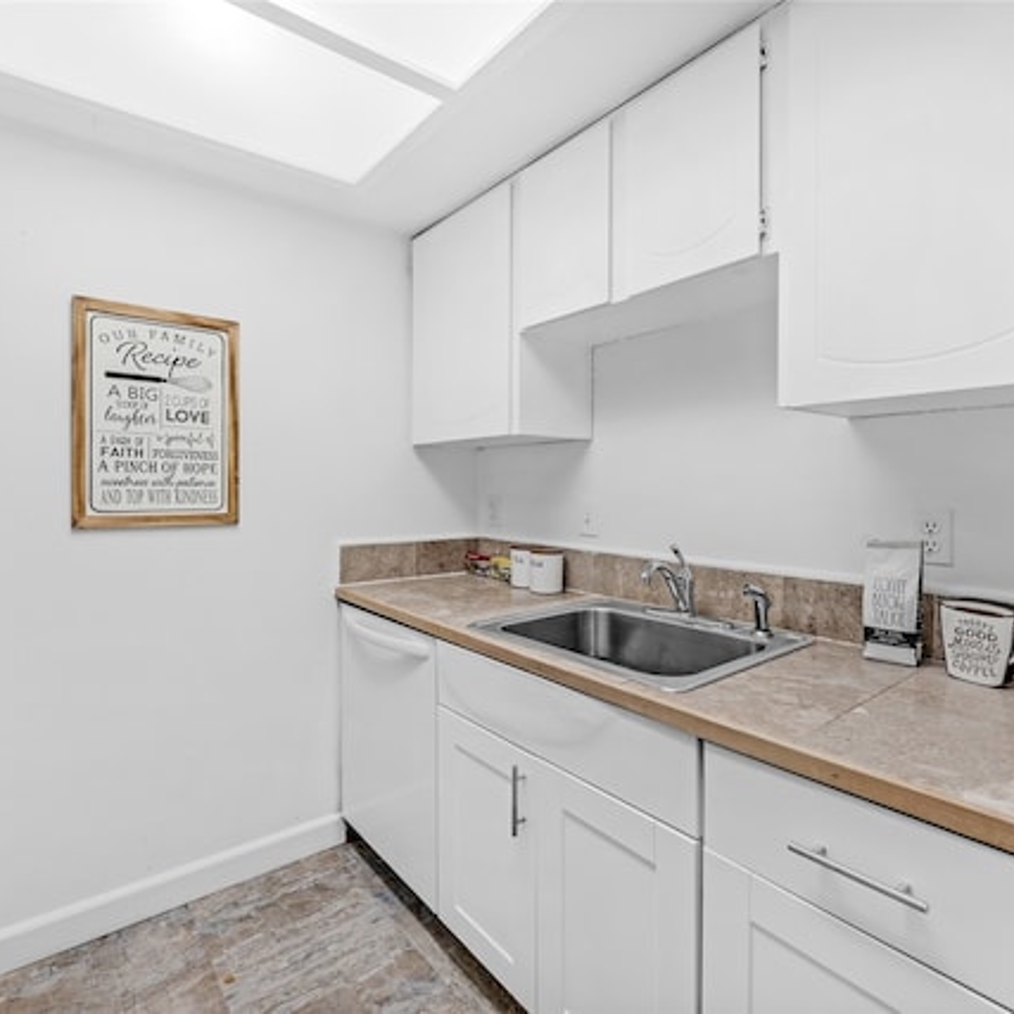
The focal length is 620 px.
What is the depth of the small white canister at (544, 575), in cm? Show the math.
Edges: (546, 549), (546, 595)
Physical size ≈ 15.6 cm
Size in the image = 595 − 549 = 46 px
Depth = focal length × physical size ÷ size in the image = 620 × 15.6 ÷ 46 = 210.3 cm
